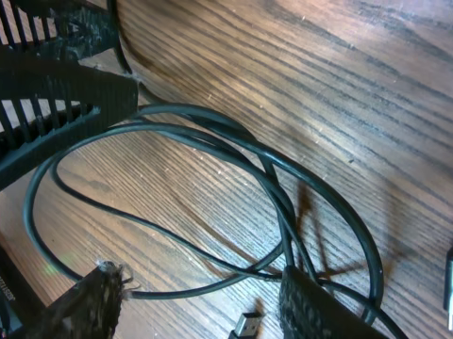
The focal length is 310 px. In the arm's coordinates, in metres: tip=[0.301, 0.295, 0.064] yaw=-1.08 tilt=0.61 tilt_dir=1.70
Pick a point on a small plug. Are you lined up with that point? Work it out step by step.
Small plug: at (247, 320)
Where the gripper would land if lowered vertically: (277, 216)
Offset right in the image ≈ -0.014 m
Offset up in the image ≈ -0.067 m
Image right, in the arm's axes = (cos(yaw), sin(yaw)) = (cos(-1.08), sin(-1.08)) = (0.471, -0.882)
Image up, in the arm's axes = (-sin(yaw), cos(yaw)) = (0.882, 0.471)
Move = offset right × image right + offset up × image up = -0.014 × (0.471, -0.882) + (-0.067) × (0.882, 0.471) = (-0.066, -0.019) m
Target = tip + move = (0.301, 0.295) + (-0.066, -0.019) = (0.235, 0.276) m
Length of the move = √((-0.066)² + (-0.019)²) = 0.069 m
Lined up (within 0.02 m)? 0.069 ≥ 0.02, so no
